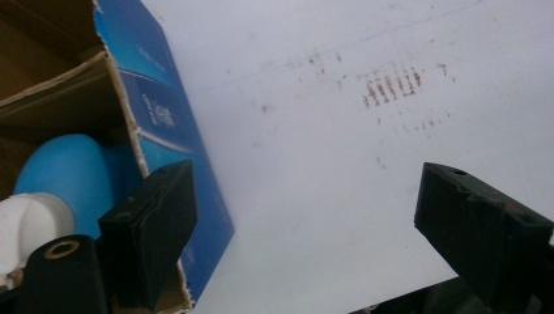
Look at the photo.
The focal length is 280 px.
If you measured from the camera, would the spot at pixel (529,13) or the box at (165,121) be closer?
the box at (165,121)
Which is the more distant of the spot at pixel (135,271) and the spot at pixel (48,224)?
the spot at pixel (48,224)
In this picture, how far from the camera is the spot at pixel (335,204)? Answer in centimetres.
32.9 cm
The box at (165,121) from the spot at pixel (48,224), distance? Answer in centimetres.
10.6 cm
